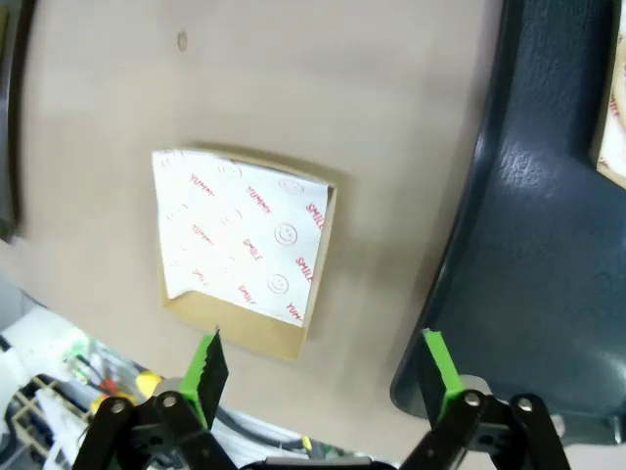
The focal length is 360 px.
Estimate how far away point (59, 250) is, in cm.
35.8
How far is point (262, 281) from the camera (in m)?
0.287
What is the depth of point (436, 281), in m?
0.215
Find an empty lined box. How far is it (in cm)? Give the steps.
Location: (245, 250)
Edges: (158, 236), (322, 268)
Apparent size = √((322 - 158)² + (268 - 236)²) = 167 px
Real size ≈ 13.3 cm
Distance from the camera = focal length · real size / apparent size = 360 · 13.3 / 167 = 28.7 cm
